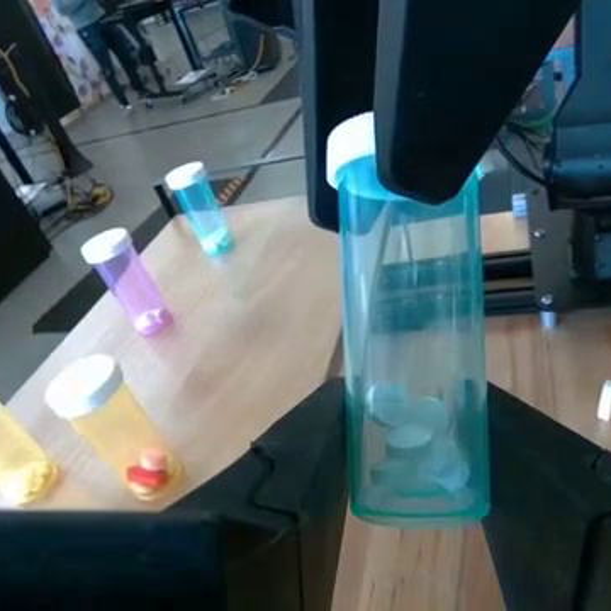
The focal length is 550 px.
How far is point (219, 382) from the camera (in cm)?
27.8
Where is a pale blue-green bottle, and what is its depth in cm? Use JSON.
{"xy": [187, 179], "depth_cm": 37.2}
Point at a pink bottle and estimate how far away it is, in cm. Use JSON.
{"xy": [109, 252], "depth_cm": 30.4}
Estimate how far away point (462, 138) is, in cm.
8.2
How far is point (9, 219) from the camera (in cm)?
302.5
